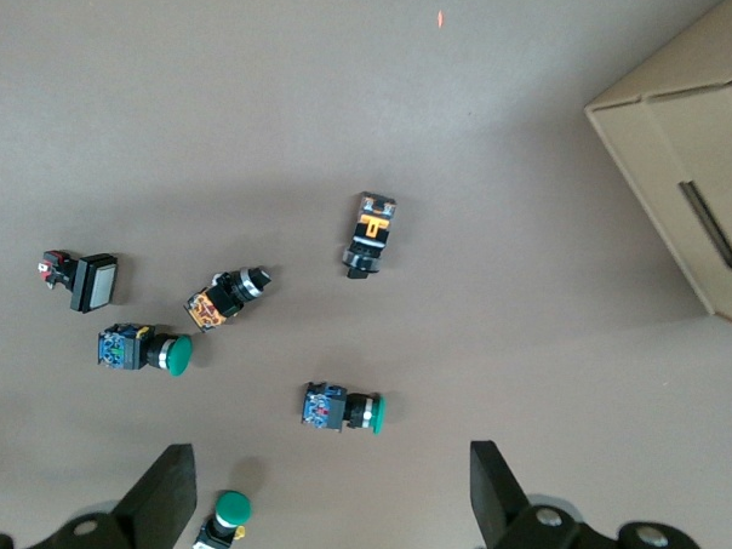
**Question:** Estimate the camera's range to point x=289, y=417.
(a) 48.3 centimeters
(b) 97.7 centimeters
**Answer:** a

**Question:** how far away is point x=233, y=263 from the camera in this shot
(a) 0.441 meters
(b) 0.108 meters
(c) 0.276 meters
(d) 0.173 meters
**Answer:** a

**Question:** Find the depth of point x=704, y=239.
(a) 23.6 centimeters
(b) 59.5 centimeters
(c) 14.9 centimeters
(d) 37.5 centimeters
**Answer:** d

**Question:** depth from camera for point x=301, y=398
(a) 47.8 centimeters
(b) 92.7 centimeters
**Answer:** a

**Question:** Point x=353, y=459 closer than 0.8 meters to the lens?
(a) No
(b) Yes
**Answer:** b

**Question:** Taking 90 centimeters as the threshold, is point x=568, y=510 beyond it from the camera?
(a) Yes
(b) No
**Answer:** b

